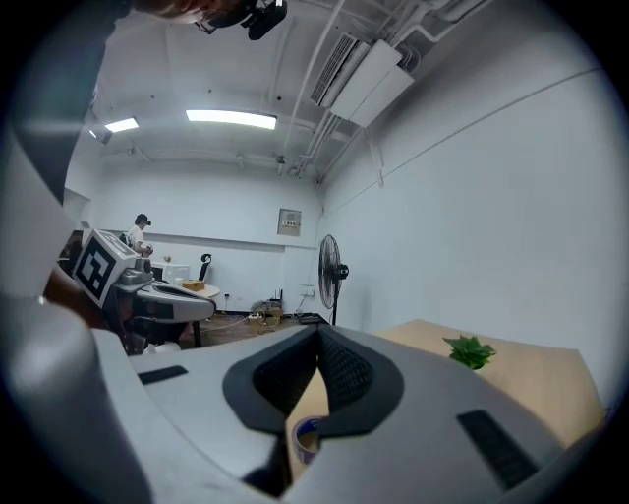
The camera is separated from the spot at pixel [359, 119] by 1.35 m.
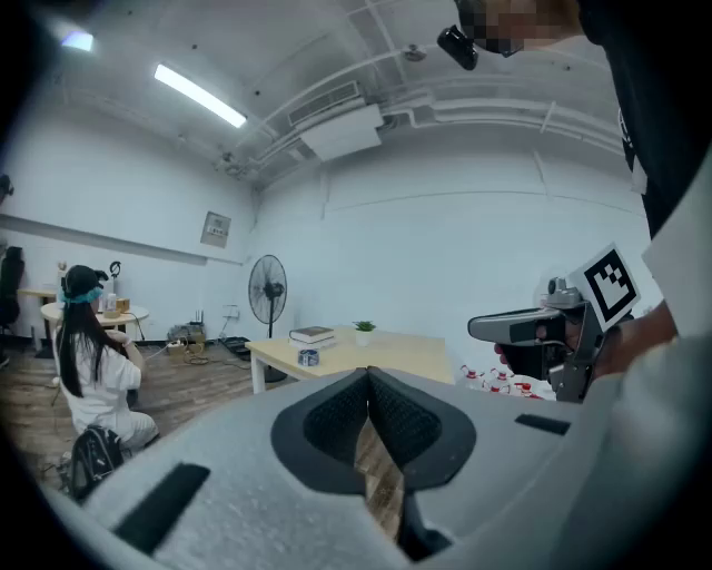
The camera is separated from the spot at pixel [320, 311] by 1.95 m.
